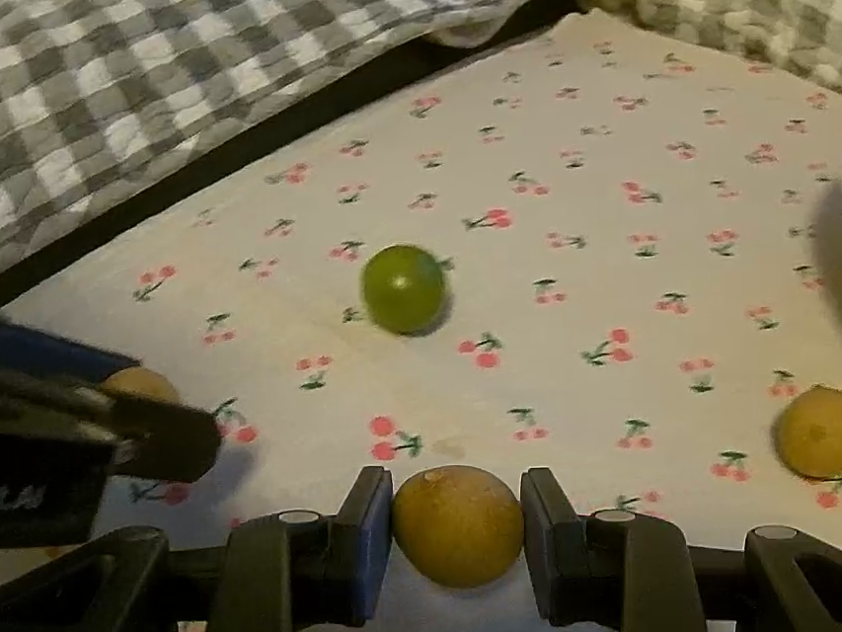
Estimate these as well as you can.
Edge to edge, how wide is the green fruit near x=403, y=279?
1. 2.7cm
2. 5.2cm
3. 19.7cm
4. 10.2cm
1. 2.7cm
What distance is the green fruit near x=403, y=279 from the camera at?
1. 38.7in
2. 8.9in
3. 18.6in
2. 8.9in
